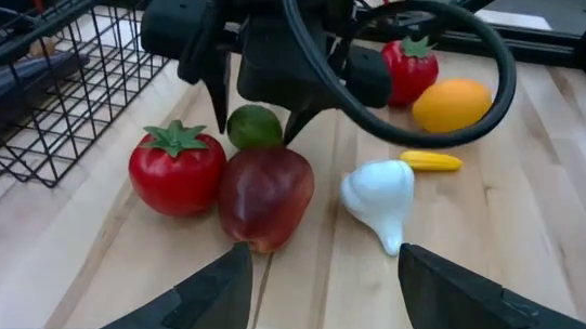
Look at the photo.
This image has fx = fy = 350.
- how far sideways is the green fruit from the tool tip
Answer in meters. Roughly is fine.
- Left by 0.05 meters
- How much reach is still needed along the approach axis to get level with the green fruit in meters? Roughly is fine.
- 0.21 meters
